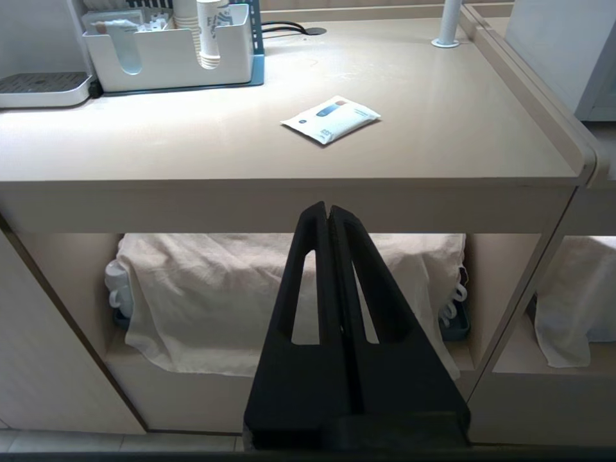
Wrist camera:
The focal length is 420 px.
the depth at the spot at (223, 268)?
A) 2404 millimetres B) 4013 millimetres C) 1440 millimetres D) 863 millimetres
D) 863 millimetres
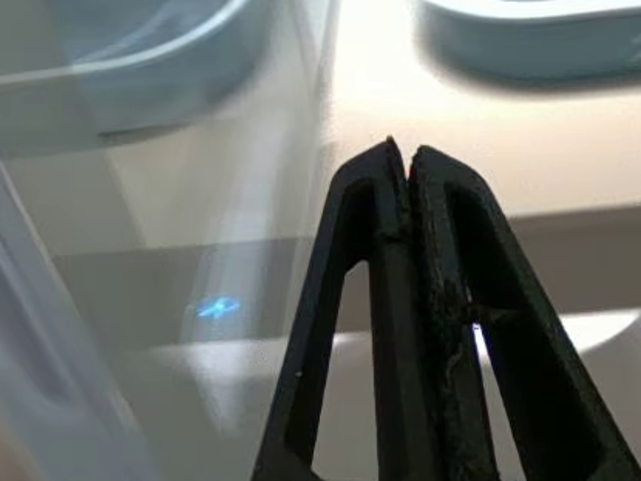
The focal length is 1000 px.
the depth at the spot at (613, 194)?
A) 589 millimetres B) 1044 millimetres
A) 589 millimetres
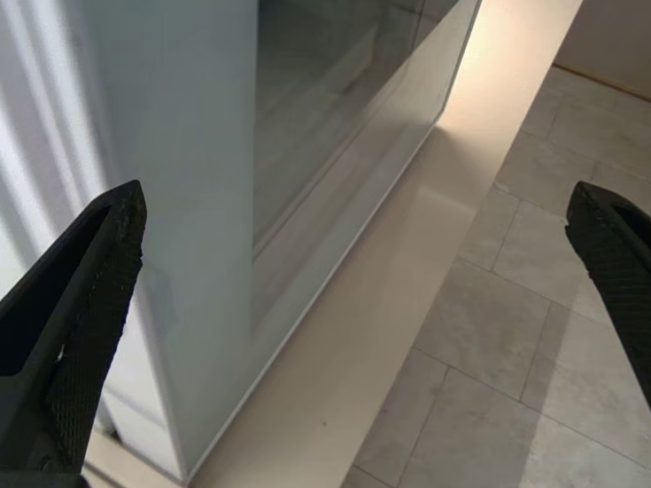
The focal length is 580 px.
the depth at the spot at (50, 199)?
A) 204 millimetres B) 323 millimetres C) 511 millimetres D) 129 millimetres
D) 129 millimetres
